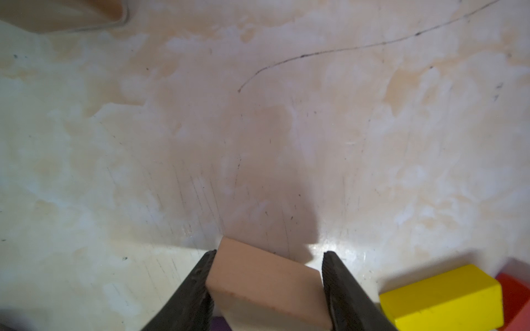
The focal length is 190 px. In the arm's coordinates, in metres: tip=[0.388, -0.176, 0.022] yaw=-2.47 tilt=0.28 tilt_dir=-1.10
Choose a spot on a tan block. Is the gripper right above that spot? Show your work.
Tan block: pixel (266, 286)
Spot straight below the gripper: (266, 263)
Offset right in the image ≈ -0.001 m
Offset up in the image ≈ 0.005 m (measured in the arm's xy plane; from this camera angle, the point appears below the landing spot)
Image right, in the arm's axes = (cos(yaw), sin(yaw)) = (cos(-2.47), sin(-2.47)) = (-0.783, -0.622)
Image up, in the arm's axes = (-sin(yaw), cos(yaw)) = (0.622, -0.783)
Move = offset right × image right + offset up × image up = -0.001 × (-0.783, -0.622) + 0.005 × (0.622, -0.783) = (0.004, -0.003) m
New position = tip + move = (0.388, -0.176) + (0.004, -0.003) = (0.392, -0.179) m
Distance to move = √(0.004² + (-0.003)²) = 0.005 m
Lined up (within 0.02 m)? 0.005 < 0.02, so yes
